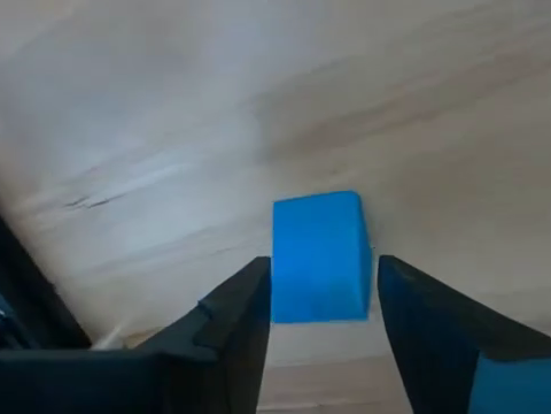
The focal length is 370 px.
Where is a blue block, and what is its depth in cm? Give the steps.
Position in the image: (318, 255)
Edges: (321, 193), (321, 321)
Size in the image = 321 - 193 = 128 px
True size ≈ 4.0 cm
Distance = focal length · true size / size in the image = 370 · 4.0 / 128 = 11.6 cm
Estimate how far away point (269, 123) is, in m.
0.12
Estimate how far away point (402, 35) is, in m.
0.10
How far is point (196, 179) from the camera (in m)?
0.13
